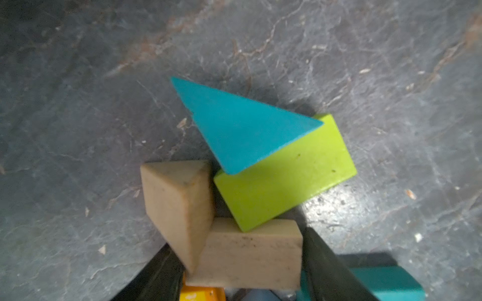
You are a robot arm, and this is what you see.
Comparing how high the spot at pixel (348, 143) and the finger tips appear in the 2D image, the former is higher.
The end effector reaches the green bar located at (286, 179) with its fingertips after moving 0.020 m right, 0.041 m up and 0.001 m back.
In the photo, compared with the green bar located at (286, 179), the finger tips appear lower.
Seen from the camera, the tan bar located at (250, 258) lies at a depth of 0.083 m.
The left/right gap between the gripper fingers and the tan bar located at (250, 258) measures 0.003 m right.
